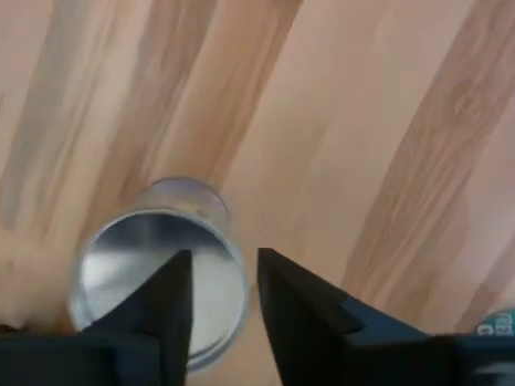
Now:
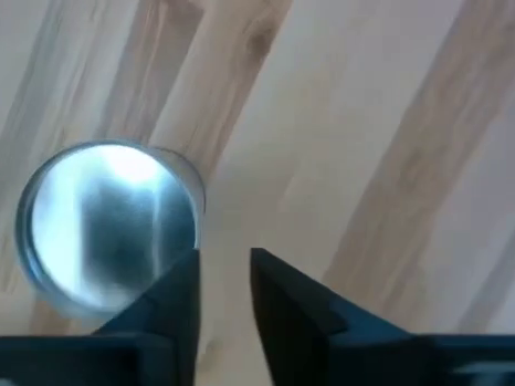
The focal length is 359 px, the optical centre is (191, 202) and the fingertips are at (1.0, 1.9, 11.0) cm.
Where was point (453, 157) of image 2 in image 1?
[501, 86]
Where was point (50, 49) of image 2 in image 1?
out of view
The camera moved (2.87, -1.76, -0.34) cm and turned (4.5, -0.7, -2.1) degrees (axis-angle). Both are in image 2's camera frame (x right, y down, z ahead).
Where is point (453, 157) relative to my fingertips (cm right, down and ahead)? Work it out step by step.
In image 1: (501, 86)
Lens distortion: small
Corrected for the turn = (501, 86) rotated by (-4.5, 0.7, 2.1) degrees = (506, 127)
Parallax in x = 506 - 453 = 53 px
Pixels from centre = 506 - 191 = 315 px
Depth = (focal length · move right - pixels from centre · move ahead) / parallax = (359 · 2.87 - 315 · (-0.34)) / 53 = (1030.33 - (-107.1)) / 53 = 1137.43 / 53 = 21.5 cm
Right of the camera ≈ 15.9 cm
Down from the camera ≈ -2.7 cm
Offset = (right, down, depth) - fingertips = (15.9, -2.7, 21.5) - (1.0, 1.9, 11.0) = (14.9, -4.6, 10.5) cm
Between the fingers? no
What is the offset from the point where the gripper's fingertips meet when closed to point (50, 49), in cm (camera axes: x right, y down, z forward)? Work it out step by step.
In image 1: out of view, so can't triangulate
Depth ≈ 21.8 cm
Right of the camera ≈ -8.7 cm
Down from the camera ≈ -9.4 cm
Offset = (right, down, depth) - fingertips = (-8.7, -9.4, 21.8) - (1.0, 1.9, 11.0) = (-9.7, -11.3, 10.8) cm
Between the fingers? no
